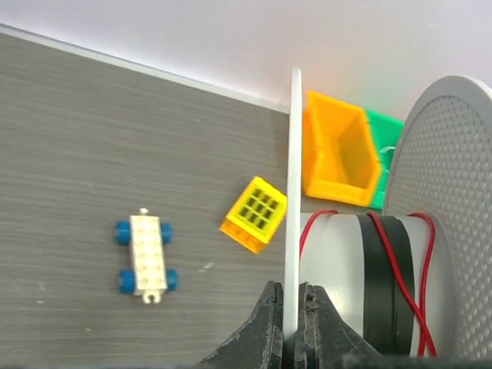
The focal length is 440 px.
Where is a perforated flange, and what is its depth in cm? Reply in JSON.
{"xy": [463, 171], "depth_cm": 15.9}
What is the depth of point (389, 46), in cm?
74.0
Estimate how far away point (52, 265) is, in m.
0.474
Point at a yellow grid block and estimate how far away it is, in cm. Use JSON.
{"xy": [256, 213], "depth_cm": 60.7}
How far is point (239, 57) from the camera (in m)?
0.711
